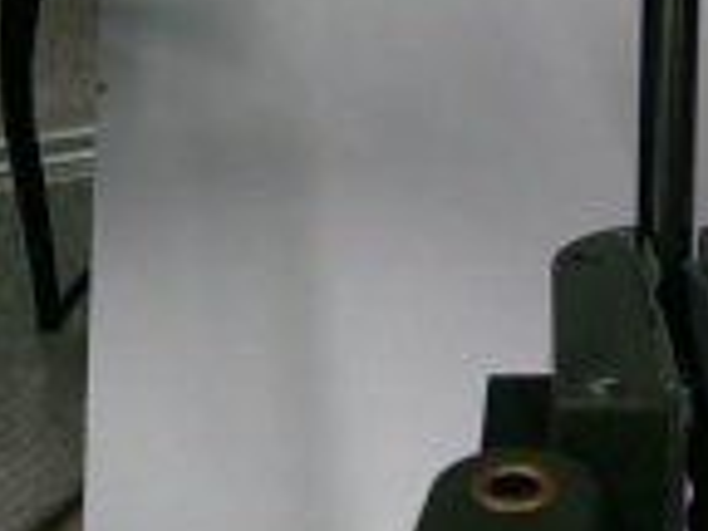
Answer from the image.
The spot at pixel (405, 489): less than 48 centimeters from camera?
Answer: yes
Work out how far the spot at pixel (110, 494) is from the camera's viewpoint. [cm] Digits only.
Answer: 22.2
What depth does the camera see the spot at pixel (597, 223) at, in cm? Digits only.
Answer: 24.7
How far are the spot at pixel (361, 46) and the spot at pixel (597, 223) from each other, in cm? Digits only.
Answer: 9.2
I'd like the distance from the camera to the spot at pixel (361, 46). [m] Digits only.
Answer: 0.301
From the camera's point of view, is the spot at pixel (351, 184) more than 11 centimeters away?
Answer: yes
